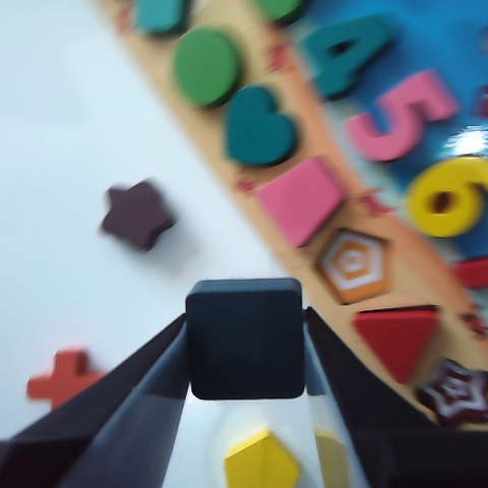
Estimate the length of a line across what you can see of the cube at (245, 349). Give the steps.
Actual size ~ 3.4 cm
Opposite edges: (243, 278), (247, 399)
Apparent size = sqrt((247 - 243)**2 + (399 - 278)**2) = 121 px
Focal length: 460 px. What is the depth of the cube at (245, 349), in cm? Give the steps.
Depth = focal length * actual size / apparent size = 460 * 3.4 / 121 = 12.9 cm
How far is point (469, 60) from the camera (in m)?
0.183
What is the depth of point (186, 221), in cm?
23.0
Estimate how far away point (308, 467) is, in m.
0.220
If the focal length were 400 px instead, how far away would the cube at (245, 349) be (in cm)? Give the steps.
Depth = focal length * actual size / apparent size = 400 * 3.4 / 121 = 11.2 cm
